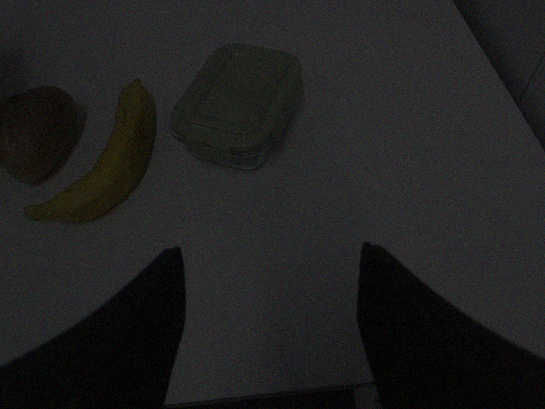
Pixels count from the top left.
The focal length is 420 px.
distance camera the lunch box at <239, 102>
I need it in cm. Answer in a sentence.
The photo places the lunch box at <239, 102> at a depth of 39.8 cm.
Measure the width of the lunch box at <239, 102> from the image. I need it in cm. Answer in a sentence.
The lunch box at <239, 102> measures 10.9 cm across.
